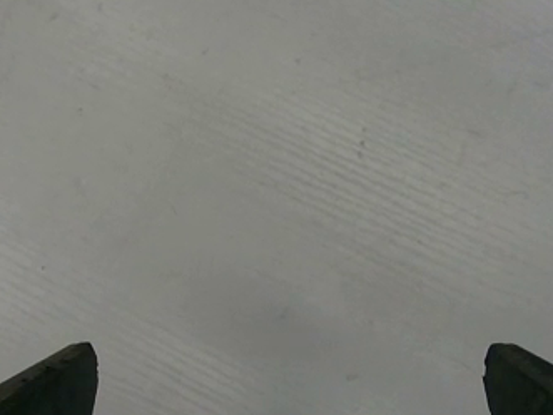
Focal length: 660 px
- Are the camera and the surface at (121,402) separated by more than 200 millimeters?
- Yep.
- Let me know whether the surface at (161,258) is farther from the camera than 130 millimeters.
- Yep.
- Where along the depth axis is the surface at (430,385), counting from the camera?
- Roughly 274 millimeters.
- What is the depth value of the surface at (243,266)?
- Roughly 279 millimeters.
